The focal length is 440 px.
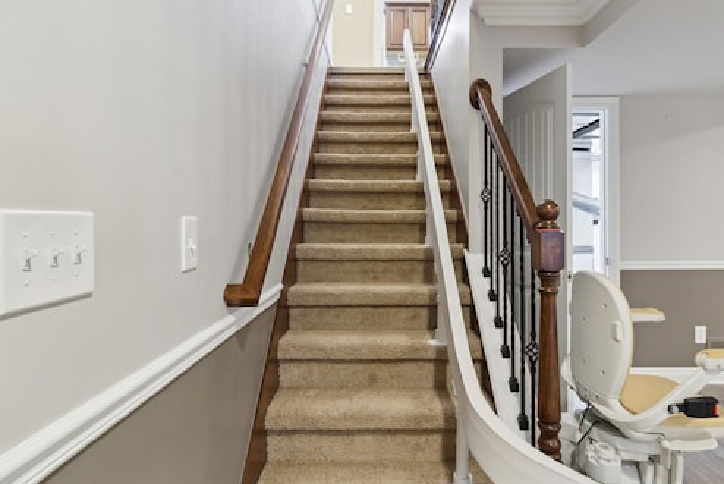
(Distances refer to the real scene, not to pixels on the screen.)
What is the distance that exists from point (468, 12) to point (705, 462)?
267 centimetres

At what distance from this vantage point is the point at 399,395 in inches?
73.1

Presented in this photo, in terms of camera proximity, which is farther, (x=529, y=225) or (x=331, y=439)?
(x=331, y=439)

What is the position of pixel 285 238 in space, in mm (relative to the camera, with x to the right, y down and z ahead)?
(-383, -24, 2188)

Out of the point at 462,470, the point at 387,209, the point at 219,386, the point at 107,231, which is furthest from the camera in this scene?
the point at 387,209

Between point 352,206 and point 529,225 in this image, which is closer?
point 529,225

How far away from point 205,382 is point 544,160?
83.3 inches

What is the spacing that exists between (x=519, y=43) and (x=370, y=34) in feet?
12.4

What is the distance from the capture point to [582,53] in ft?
7.85

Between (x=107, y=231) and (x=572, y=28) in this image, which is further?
(x=572, y=28)

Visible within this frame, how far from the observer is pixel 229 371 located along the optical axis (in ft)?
4.45

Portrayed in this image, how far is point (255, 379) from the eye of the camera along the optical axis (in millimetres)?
1649

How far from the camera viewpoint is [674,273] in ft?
11.4

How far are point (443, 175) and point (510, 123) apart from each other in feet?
1.90

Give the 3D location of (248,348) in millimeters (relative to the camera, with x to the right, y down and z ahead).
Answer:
(-394, 365, 1546)

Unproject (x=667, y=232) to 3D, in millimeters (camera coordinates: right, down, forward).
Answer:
(2489, -84, 3484)

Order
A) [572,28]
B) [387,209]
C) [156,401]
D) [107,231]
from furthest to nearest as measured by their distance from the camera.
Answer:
[387,209]
[572,28]
[156,401]
[107,231]

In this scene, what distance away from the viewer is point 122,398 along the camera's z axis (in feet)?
2.49

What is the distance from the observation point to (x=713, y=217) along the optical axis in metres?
3.48

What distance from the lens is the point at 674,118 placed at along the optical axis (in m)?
3.45

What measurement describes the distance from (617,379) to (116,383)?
4.07 feet

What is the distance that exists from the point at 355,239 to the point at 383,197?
0.37m

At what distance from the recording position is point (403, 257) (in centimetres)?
238
